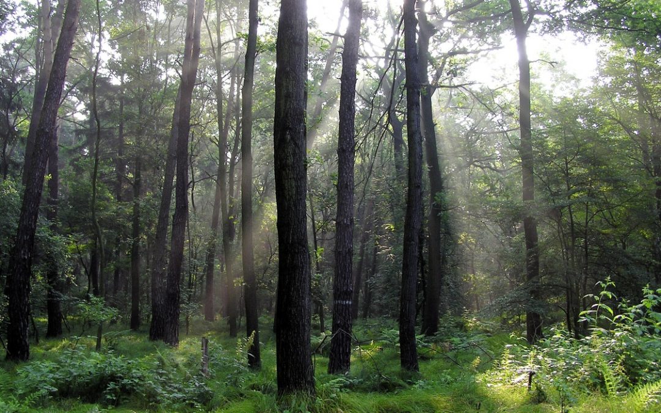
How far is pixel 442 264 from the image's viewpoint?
16641 millimetres

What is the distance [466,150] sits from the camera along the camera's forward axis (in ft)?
61.5

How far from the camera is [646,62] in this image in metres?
16.0

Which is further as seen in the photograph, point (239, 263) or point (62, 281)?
point (239, 263)

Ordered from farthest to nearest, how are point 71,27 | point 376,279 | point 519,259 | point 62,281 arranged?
point 376,279 → point 62,281 → point 519,259 → point 71,27

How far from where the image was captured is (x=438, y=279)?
13.7 meters

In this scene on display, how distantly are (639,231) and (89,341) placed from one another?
16.9 metres

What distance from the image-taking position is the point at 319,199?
63.7ft

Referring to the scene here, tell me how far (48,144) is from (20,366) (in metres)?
4.78

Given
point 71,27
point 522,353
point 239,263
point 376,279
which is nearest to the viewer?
point 522,353

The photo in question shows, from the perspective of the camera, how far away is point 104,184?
22672mm

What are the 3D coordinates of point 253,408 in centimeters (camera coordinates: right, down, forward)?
(-88, 231, 515)

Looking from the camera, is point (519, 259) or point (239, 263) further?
point (239, 263)

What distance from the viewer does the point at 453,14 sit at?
48.2 ft

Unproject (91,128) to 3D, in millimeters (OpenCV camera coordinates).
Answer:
(-13846, -4503, 26062)

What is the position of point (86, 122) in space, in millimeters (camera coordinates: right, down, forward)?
(-15045, -5172, 27750)

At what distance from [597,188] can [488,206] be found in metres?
3.31

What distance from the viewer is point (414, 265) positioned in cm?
815

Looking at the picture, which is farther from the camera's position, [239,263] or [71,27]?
[239,263]

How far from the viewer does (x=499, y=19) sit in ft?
48.9

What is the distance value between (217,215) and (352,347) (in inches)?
494

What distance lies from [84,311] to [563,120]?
13184mm

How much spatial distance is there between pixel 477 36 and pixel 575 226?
309 inches
